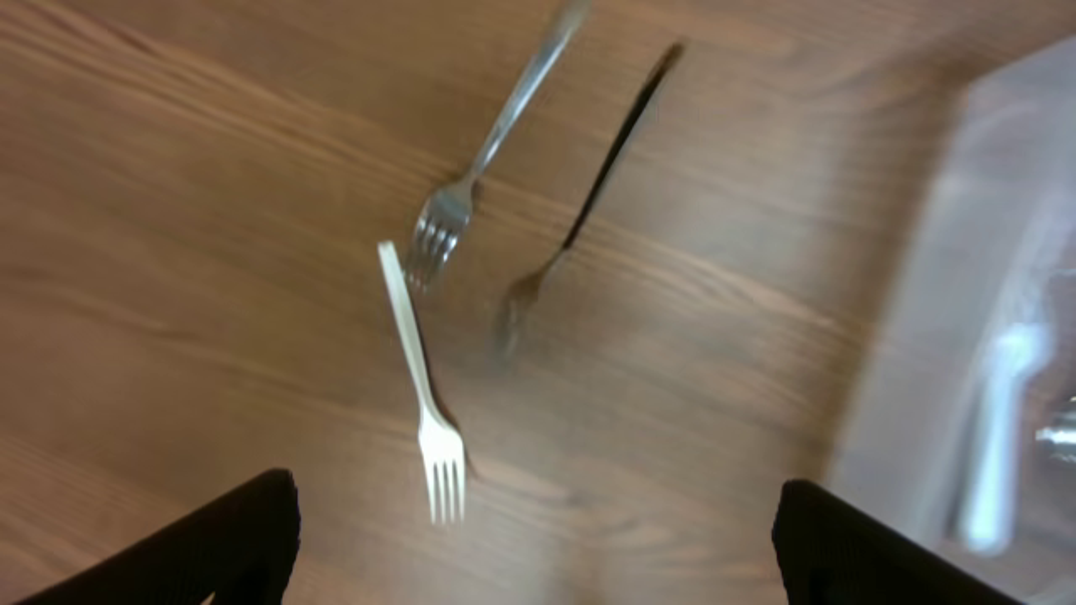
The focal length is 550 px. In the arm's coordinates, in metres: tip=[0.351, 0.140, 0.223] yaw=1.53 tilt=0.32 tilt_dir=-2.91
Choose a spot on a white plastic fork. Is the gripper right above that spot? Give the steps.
White plastic fork: pixel (439, 436)
Where the gripper would land: (573, 305)
Gap right in the picture: about -0.081 m
Gap up in the picture: about -0.084 m
Picture right, in the arm's axes = (cos(yaw), sin(yaw)) = (cos(1.53), sin(1.53)) = (0.041, 0.999)
Picture up, in the arm's axes = (-sin(yaw), cos(yaw)) = (-0.999, 0.041)
Move = gap right * picture right + gap up * picture up = -0.081 * (0.041, 0.999) + (-0.084) * (-0.999, 0.041) = (0.081, -0.084) m
Goal = tip + move = (0.351, 0.140) + (0.081, -0.084) = (0.432, 0.056) m
Length of the move = sqrt(0.081^2 + (-0.084)^2) = 0.117 m
Lined up (within 0.02 m)? 0.117 >= 0.02, so no
